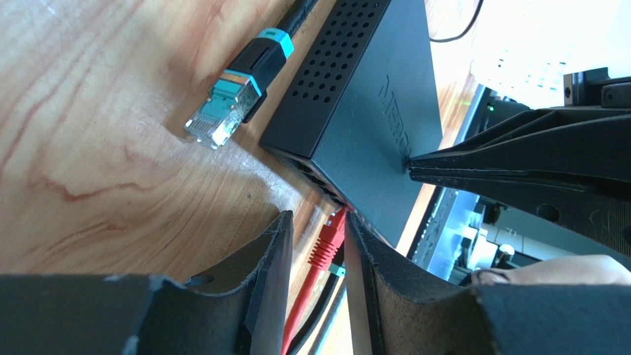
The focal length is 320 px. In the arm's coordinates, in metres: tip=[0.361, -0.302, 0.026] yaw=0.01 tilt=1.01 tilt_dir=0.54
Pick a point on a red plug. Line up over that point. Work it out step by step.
Red plug: pixel (331, 238)
Spot straight below the gripper: (295, 212)
Offset right in the picture ~ 0.011 m
Offset up in the picture ~ -0.016 m
Picture right, in the arm's axes = (cos(yaw), sin(yaw)) = (cos(0.01), sin(0.01)) = (1.000, 0.010)
Picture up, in the arm's axes = (-sin(yaw), cos(yaw)) = (-0.010, 1.000)
Move = offset right * picture right + offset up * picture up = 0.011 * (1.000, 0.010) + (-0.016) * (-0.010, 1.000) = (0.011, -0.016) m
New position = tip + move = (0.361, -0.302) + (0.011, -0.016) = (0.372, -0.318) m
Length of the move = sqrt(0.011**2 + (-0.016)**2) = 0.019 m
Already lined up (within 0.02 m)? 0.019 < 0.02, so yes
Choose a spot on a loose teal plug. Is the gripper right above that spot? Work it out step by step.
Loose teal plug: pixel (231, 100)
Spot straight below the gripper: (295, 212)
Offset right in the picture ~ -0.041 m
Offset up in the picture ~ 0.061 m
Picture right, in the arm's axes = (cos(yaw), sin(yaw)) = (cos(0.01), sin(0.01)) = (1.000, 0.010)
Picture up, in the arm's axes = (-sin(yaw), cos(yaw)) = (-0.010, 1.000)
Move = offset right * picture right + offset up * picture up = -0.041 * (1.000, 0.010) + 0.061 * (-0.010, 1.000) = (-0.042, 0.061) m
New position = tip + move = (0.361, -0.302) + (-0.042, 0.061) = (0.319, -0.241) m
Length of the move = sqrt((-0.042)**2 + 0.061**2) = 0.074 m
Lined up (within 0.02 m)? 0.074 >= 0.02, so no
